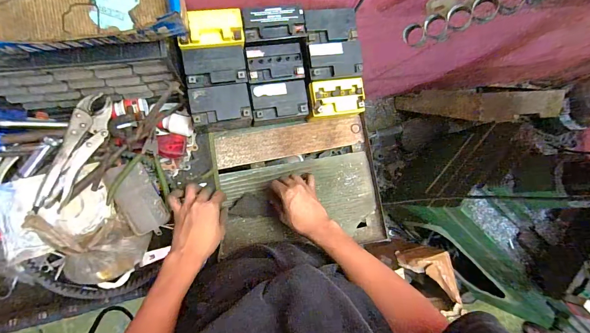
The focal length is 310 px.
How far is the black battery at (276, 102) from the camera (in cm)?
64.5
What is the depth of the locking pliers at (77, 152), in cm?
52.5
